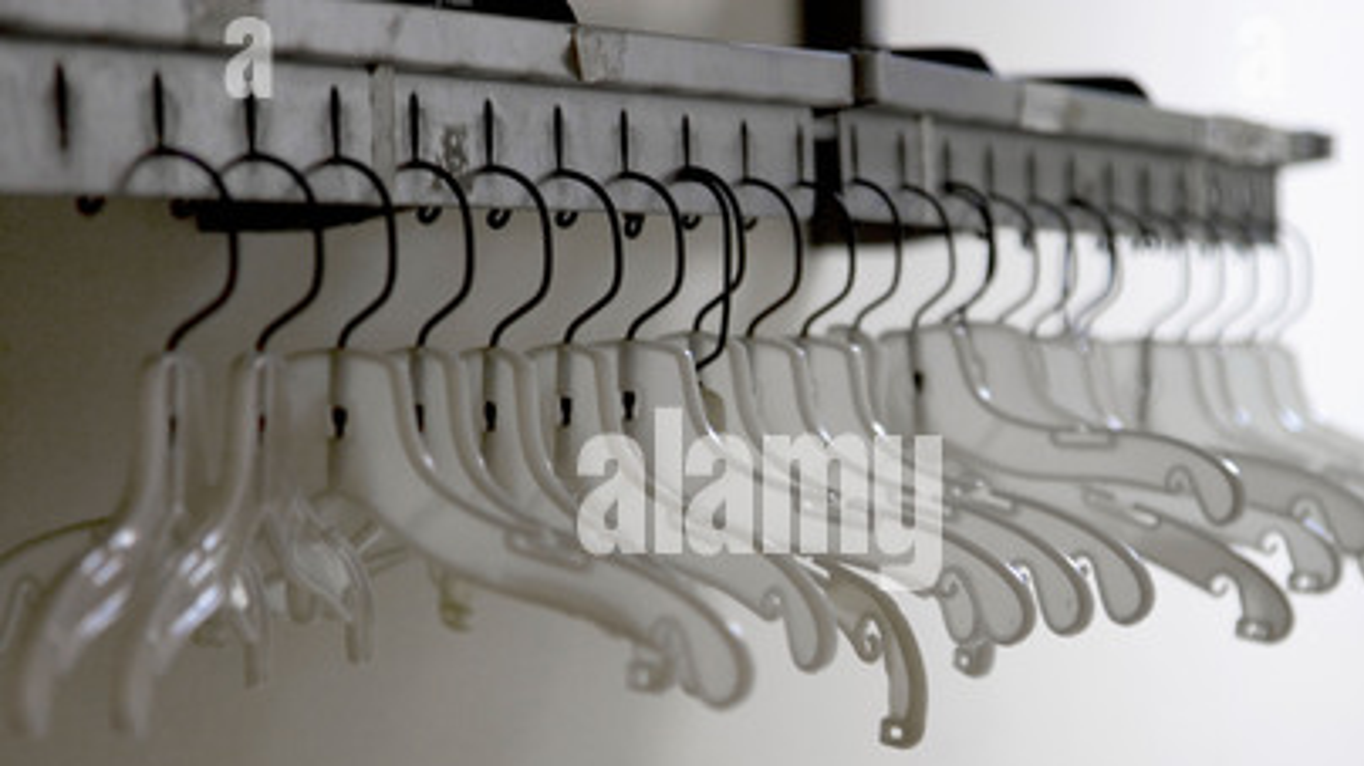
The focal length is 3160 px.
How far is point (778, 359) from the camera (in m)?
1.42
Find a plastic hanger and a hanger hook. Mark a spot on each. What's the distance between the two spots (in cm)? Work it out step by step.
Plastic hanger: at (244, 524), depth ≈ 121.2 cm
Hanger hook: at (221, 197), depth ≈ 120.9 cm
Gap in the image plane ≈ 12.5 cm
Depth gap = 121.2 − 120.9 = 0.3 cm
Distance = √(gap in the image plane² + depth gap²) = √(12.5² + 0.3²) = 12.5 cm
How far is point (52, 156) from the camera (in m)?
1.16
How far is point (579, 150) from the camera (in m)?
1.35
